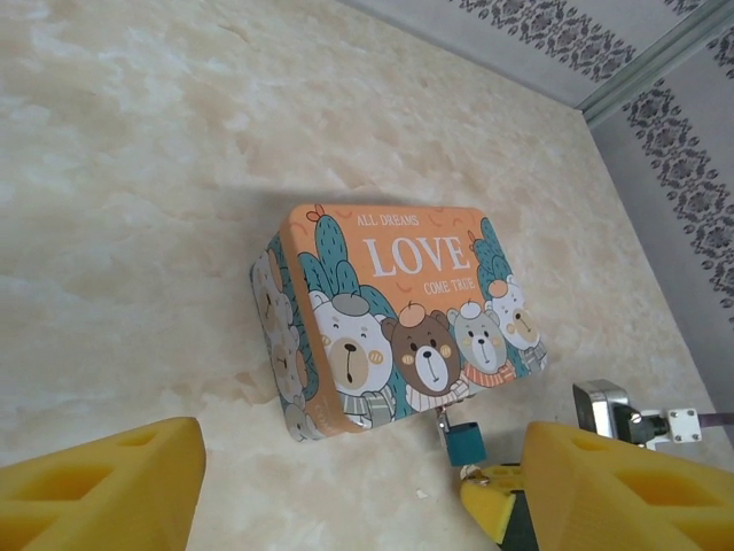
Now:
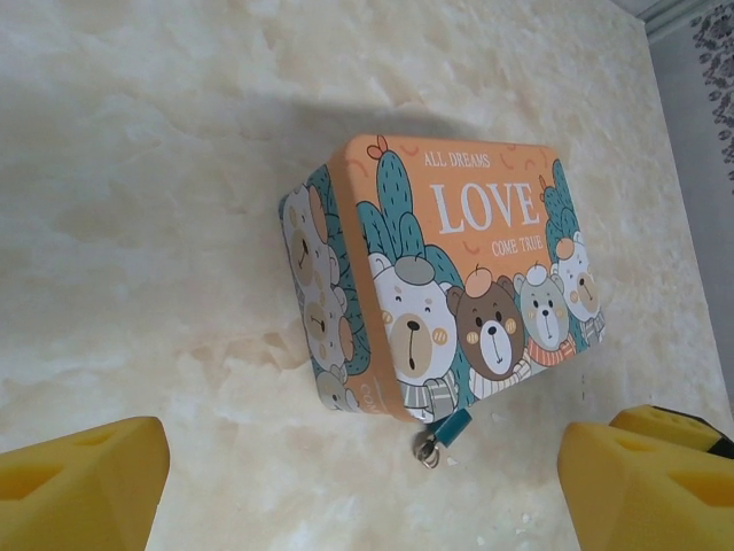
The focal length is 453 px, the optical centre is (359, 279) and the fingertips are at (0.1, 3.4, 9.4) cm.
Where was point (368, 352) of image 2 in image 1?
[317, 375]
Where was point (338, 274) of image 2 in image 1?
[292, 315]
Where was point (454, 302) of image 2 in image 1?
[389, 330]
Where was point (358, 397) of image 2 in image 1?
[314, 419]
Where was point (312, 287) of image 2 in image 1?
[275, 332]
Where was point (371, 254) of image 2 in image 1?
[310, 291]
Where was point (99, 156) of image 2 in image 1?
[103, 237]
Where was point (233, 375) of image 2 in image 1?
[208, 408]
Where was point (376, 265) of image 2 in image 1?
[316, 300]
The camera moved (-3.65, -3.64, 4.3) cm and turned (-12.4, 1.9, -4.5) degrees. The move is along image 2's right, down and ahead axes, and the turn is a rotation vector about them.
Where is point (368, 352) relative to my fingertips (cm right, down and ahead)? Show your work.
In image 1: (317, 375)
Lens distortion: small
With the camera's turn undone = (317, 375) rotated by (12.4, -1.9, 4.5) degrees = (299, 272)
Disparity in y = 272 - 352 = -80 px
Pixels from centre = 272 - 279 = -7 px
Depth = (focal length * move down - pixels from centre * move ahead) / disparity = (453 * (-3.64) - (-7) * 4.3) / (-80) = (-1648.92 - (-30.1)) / (-80) = -1618.82 / (-80) = 20.2 cm
Right of the camera = (x - centre x) * depth / focal length = (368 - 359) * 20.2 / 453 = 0.4 cm
Down from the camera = (y - centre y) * depth / focal length = (352 - 279) * 20.2 / 453 = 3.3 cm
From the fingertips = (right, down, depth) - fingertips = (0.4, 3.3, 20.2) - (0.1, 3.4, 9.4) = (0.3, -0.1, 10.8) cm
Between the fingers? no
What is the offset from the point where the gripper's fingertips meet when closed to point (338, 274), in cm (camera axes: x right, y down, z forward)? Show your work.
In image 1: (292, 315)
Lens distortion: small
With the camera's turn undone = (292, 315) rotated by (12.4, -1.9, 4.5) degrees = (277, 210)
Disparity in y = 210 - 274 = -64 px
Pixels from centre = 210 - 279 = -69 px
Depth = (focal length * move down - pixels from centre * move ahead) / disparity = (453 * (-3.64) - (-69) * 4.3) / (-64) = (-1648.92 - (-296.7)) / (-64) = -1352.22 / (-64) = 21.1 cm
Right of the camera = (x - centre x) * depth / focal length = (338 - 359) * 21.1 / 453 = -1.0 cm
Down from the camera = (y - centre y) * depth / focal length = (274 - 279) * 21.1 / 453 = -0.2 cm
From the fingertips = (right, down, depth) - fingertips = (-1.0, -0.2, 21.1) - (0.1, 3.4, 9.4) = (-1.1, -3.6, 11.7) cm
Between the fingers? no
